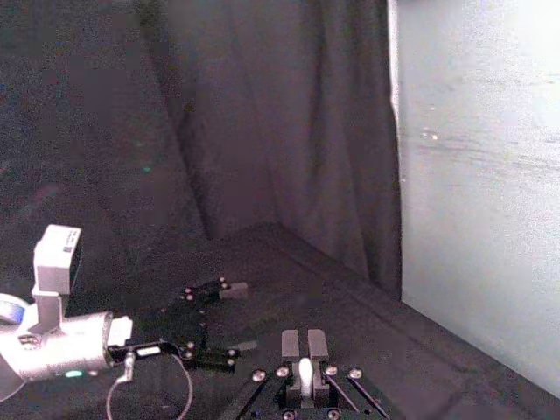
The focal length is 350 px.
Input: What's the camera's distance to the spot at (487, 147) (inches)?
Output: 25.1 in.
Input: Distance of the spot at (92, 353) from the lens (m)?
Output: 0.333 m.
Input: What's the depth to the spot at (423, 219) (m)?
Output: 0.823 m.
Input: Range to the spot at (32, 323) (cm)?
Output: 30.4 cm.
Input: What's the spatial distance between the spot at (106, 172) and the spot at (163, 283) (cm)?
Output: 25.2 cm.
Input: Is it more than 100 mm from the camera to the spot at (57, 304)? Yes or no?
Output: Yes.
